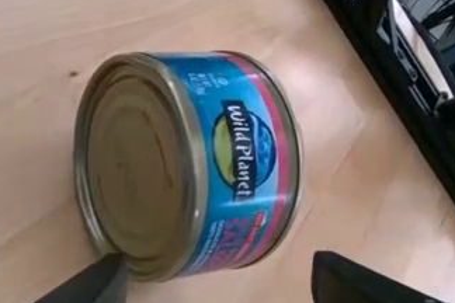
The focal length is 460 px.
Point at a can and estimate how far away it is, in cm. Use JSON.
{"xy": [188, 150], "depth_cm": 13.0}
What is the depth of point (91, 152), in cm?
16.9
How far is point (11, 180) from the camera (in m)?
0.179
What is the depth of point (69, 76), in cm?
21.3
